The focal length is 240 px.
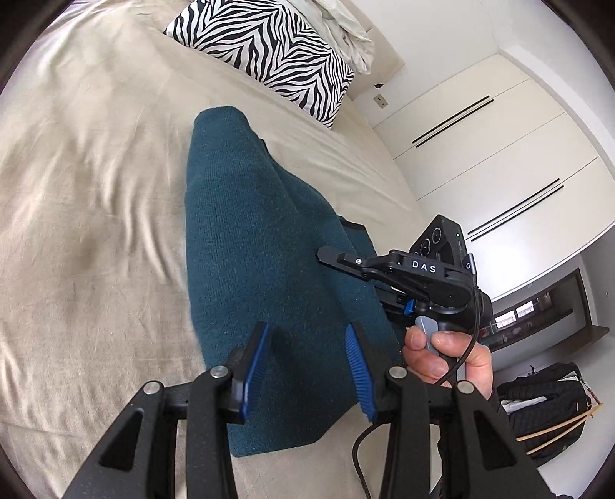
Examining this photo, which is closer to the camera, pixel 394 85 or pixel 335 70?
pixel 335 70

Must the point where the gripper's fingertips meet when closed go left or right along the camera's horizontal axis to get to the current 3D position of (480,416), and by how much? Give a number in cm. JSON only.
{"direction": "right", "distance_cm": 5.8}

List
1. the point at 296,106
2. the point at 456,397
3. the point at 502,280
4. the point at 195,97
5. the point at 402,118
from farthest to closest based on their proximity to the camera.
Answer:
1. the point at 402,118
2. the point at 502,280
3. the point at 296,106
4. the point at 195,97
5. the point at 456,397

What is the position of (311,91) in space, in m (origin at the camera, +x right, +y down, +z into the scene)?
(0.010, -0.501, 0.544)

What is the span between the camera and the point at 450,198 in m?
1.586

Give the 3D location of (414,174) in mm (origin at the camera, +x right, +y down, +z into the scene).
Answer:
(932, -805, 1808)

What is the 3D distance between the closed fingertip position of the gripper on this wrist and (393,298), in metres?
0.147

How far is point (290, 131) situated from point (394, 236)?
342 millimetres

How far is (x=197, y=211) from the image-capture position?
0.158 m

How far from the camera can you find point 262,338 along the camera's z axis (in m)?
0.101

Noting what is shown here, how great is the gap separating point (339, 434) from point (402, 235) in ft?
1.771

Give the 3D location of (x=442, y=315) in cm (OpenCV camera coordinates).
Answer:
(12.9, 4.8, 19.6)

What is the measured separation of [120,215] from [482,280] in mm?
1915

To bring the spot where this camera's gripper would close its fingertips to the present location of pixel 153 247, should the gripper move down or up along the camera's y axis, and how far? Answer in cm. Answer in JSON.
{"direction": "up", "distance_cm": 4.8}

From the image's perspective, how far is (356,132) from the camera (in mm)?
858

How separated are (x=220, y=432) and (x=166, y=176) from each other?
211mm

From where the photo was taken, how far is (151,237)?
0.498ft

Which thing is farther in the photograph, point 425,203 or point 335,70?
point 425,203

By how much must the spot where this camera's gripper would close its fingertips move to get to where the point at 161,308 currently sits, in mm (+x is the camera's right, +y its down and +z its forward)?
(-98, -6, 5)

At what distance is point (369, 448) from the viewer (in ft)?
0.675

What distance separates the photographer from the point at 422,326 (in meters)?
0.199

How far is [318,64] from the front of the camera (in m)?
0.510

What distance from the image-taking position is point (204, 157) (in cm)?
18.0

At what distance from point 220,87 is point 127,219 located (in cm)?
32.7

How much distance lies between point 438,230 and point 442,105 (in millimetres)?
2310

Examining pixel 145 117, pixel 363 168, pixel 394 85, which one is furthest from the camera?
pixel 394 85

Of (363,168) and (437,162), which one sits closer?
(363,168)
